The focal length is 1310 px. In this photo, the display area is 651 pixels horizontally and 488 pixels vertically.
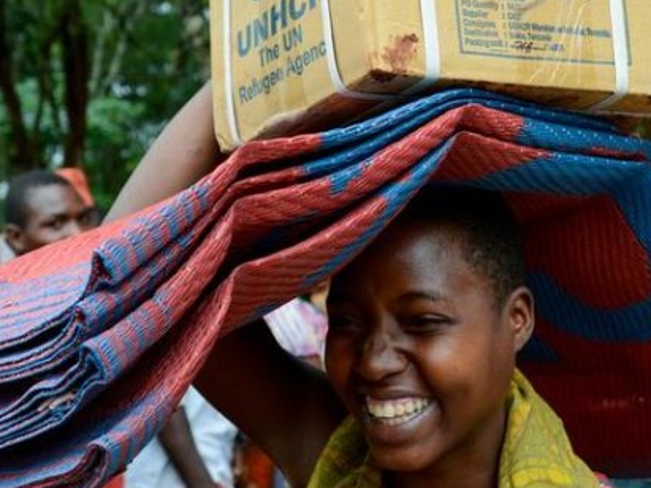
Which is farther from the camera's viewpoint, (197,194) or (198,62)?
(198,62)

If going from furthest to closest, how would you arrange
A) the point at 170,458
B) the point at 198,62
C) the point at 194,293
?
the point at 198,62, the point at 170,458, the point at 194,293

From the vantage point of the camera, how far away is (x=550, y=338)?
2.17 meters

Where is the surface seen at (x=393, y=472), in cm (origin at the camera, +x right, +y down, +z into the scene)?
(10, 35, 201)

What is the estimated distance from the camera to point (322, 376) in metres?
2.16

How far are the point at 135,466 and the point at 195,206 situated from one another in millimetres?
2940

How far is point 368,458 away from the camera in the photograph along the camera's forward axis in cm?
194

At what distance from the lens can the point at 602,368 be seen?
7.13ft

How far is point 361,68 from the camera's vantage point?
4.90ft

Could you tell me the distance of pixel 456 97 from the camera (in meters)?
1.53

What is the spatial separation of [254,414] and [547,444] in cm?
47

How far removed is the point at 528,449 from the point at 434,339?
23cm

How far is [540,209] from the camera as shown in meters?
1.89

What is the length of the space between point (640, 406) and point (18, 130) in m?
12.3

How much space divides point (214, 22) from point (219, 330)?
64 cm

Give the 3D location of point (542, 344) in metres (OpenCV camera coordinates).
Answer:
(0.37, 0.17, 2.21)

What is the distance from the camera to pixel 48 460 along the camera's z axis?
4.68ft

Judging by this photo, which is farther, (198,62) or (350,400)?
(198,62)

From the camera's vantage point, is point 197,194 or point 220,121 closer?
point 197,194

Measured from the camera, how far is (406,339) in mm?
1777

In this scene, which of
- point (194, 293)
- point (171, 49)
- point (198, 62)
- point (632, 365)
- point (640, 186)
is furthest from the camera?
point (171, 49)

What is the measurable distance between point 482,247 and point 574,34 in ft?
1.19

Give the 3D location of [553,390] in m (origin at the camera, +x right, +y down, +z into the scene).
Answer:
(0.40, 0.25, 2.26)
